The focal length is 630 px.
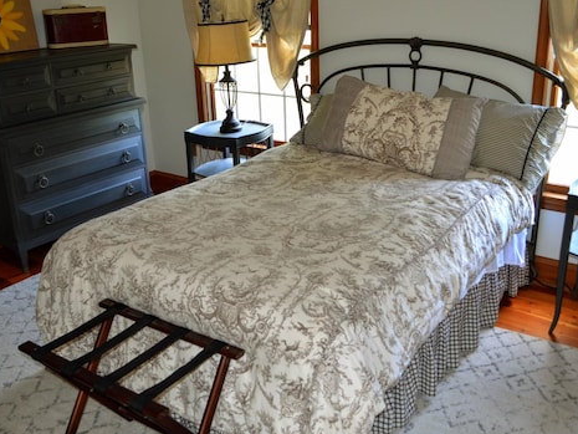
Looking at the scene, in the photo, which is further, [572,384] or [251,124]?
[251,124]

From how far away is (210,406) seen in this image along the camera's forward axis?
6.06ft

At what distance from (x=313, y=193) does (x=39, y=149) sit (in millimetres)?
1749

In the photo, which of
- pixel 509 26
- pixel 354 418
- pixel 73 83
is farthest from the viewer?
pixel 73 83

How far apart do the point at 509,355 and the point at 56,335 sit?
1.89 metres

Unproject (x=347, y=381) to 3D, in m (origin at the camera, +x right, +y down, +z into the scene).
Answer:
(0.16, 0.45, 1.74)

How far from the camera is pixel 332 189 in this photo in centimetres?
274

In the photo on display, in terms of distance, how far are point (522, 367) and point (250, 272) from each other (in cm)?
135

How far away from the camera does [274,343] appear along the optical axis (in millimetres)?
1807

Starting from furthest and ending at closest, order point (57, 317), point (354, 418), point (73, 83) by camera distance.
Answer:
1. point (73, 83)
2. point (57, 317)
3. point (354, 418)

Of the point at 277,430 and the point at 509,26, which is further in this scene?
the point at 509,26

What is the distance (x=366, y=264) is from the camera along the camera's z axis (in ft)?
6.76

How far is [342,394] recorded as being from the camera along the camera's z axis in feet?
5.70

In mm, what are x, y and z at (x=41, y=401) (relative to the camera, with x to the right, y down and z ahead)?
(-990, 736, 2526)

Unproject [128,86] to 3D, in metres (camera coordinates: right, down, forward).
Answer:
(-1.04, -0.85, 4.04)

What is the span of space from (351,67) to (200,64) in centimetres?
87

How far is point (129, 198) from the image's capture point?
13.6 ft

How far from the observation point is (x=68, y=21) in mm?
3796

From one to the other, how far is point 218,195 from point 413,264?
38.2 inches

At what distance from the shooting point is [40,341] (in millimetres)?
2900

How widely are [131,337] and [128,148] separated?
211cm

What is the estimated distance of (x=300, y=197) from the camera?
8.76ft
